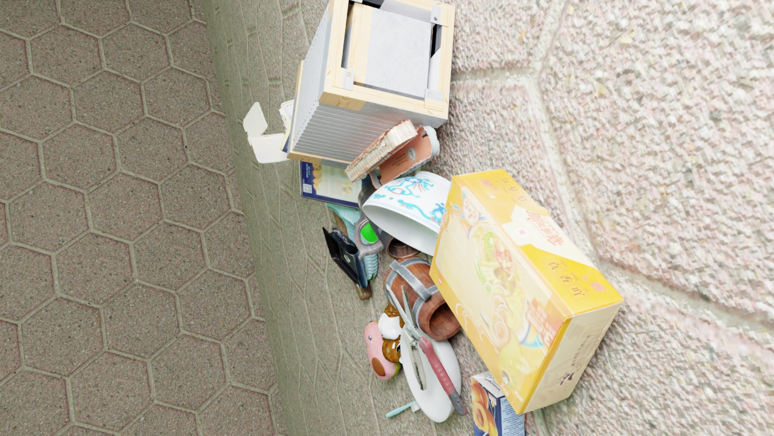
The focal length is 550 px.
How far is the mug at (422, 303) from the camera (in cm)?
76.2
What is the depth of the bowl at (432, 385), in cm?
81.8
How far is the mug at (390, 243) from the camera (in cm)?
82.5
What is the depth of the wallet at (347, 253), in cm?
103.8
